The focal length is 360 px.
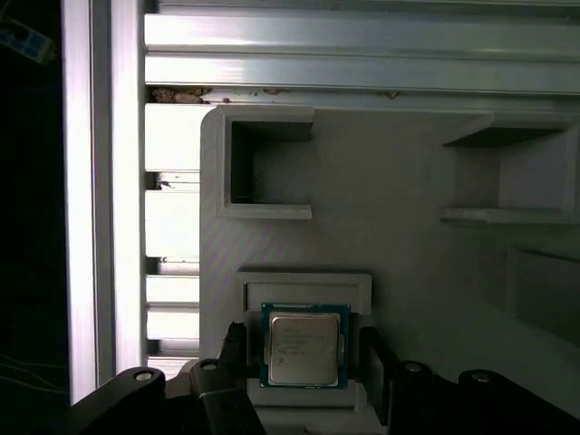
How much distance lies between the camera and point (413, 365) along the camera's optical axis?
0.369 ft

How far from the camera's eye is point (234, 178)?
128 millimetres

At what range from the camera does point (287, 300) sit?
0.508ft

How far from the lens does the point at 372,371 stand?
5.13 inches

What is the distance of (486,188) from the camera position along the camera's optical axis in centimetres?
16.0

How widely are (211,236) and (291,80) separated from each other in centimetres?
8.0

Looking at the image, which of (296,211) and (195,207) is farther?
(195,207)

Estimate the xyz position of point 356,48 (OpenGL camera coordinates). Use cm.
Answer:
(3.2, 8.1, -16.4)

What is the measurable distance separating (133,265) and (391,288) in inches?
4.77

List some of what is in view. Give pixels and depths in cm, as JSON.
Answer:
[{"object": "grey printed holder", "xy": [408, 263], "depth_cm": 16.2}, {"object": "cpu", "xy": [304, 346], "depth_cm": 15.1}]

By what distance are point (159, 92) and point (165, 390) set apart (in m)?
0.129

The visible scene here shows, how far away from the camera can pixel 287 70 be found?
0.165 metres

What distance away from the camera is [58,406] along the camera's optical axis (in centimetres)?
104.2

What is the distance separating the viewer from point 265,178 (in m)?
0.160

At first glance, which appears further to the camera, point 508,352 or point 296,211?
point 508,352

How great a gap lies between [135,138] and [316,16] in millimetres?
100

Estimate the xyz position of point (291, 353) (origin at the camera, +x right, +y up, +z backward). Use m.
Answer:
(0.001, -0.055, -0.151)
